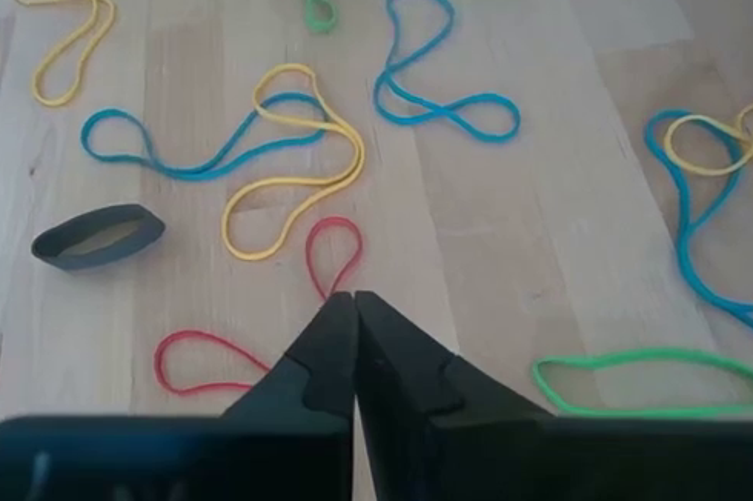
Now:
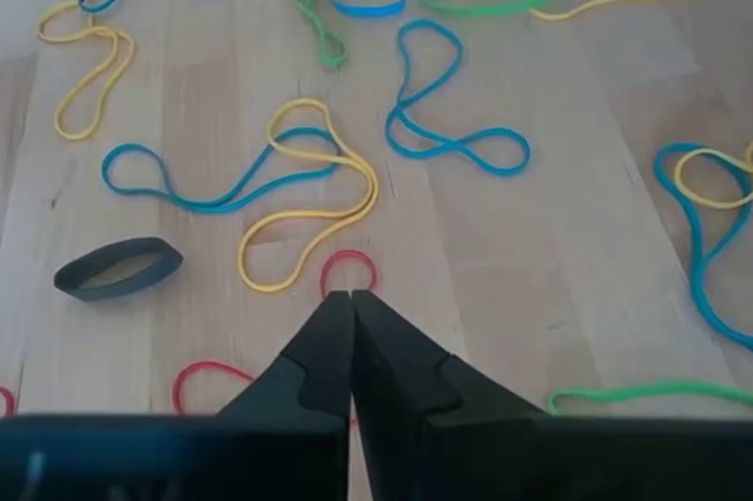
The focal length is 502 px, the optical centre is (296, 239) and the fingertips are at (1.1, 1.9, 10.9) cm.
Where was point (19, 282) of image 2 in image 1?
out of view
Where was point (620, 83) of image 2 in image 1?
[612, 48]
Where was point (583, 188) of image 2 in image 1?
[573, 155]
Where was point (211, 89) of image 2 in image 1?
[194, 54]
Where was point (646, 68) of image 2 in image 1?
[640, 33]
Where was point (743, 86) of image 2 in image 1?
[737, 52]
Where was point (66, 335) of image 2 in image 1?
[46, 304]
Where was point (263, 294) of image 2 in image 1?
[248, 262]
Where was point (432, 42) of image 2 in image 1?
[422, 6]
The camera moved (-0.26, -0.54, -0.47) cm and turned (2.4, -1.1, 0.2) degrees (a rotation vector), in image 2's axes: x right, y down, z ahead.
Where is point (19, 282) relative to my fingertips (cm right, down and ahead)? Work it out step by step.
Same point in image 1: out of view, so can't triangulate
Depth by eye: about 26.5 cm
Right of the camera: about -14.8 cm
Down from the camera: about 2.3 cm
Offset = (right, down, depth) - fingertips = (-14.8, 2.3, 26.5) - (1.1, 1.9, 10.9) = (-15.9, 0.4, 15.6) cm
Between the fingers? no
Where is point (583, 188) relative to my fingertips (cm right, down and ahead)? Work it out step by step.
Same point in image 1: (573, 155)
Lens distortion: small
Without the rotation = (573, 155) rotated by (-2.4, 1.1, -0.2) degrees = (584, 175)
Disparity in y = 175 - 188 = -13 px
Pixels from centre = 175 - 239 = -64 px
Depth = (focal length * move down - pixels from centre * move ahead) / disparity = (502 * (-0.54) - (-64) * (-0.47)) / (-13) = (-271.08 - 30.08) / (-13) = -301.16 / (-13) = 23.2 cm
Right of the camera = (x - centre x) * depth / focal length = (583 - 296) * 23.2 / 502 = 13.3 cm
Down from the camera = (y - centre y) * depth / focal length = (188 - 239) * 23.2 / 502 = -2.4 cm
Offset = (right, down, depth) - fingertips = (13.3, -2.4, 23.2) - (1.1, 1.9, 10.9) = (12.2, -4.3, 12.3) cm
Between the fingers? no
